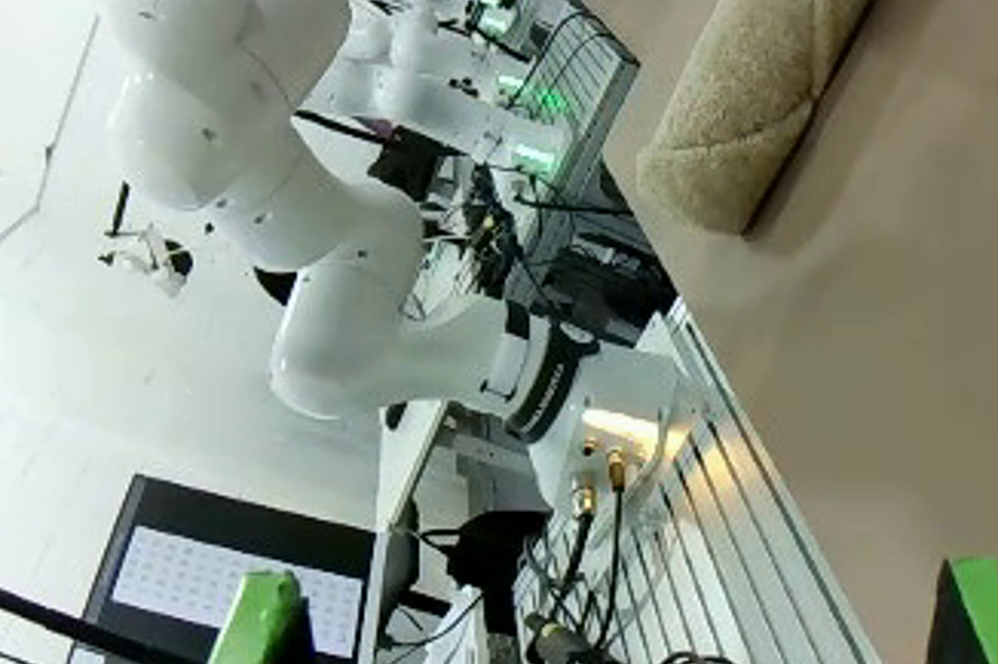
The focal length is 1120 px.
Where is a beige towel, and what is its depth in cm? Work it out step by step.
Pixel: (760, 68)
Opposite edges: (696, 49), (813, 110)
Size in pixels = sqrt((813 - 696)^2 + (110 - 49)^2) = 132 px
True size: about 8.7 cm
Distance from the camera = focal length * true size / size in pixels = 1120 * 8.7 / 132 = 73.8 cm
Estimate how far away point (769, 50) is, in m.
0.70
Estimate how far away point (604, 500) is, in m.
1.12
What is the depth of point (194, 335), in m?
4.55
